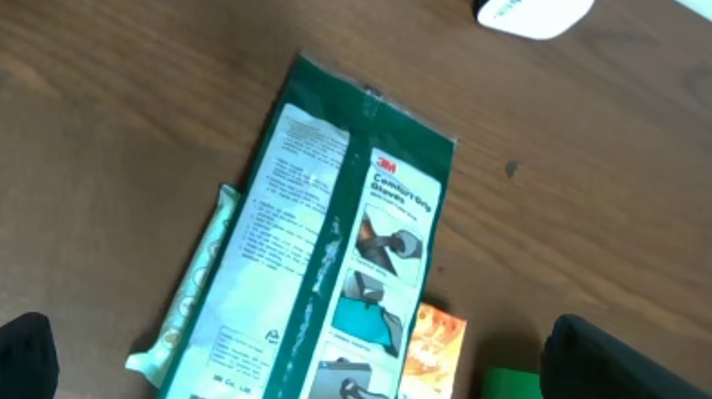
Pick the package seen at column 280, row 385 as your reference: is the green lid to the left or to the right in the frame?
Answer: Right
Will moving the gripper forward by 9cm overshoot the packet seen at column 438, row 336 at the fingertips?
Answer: No
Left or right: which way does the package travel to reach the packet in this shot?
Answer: Right
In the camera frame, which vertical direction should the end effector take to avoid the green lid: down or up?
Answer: Up
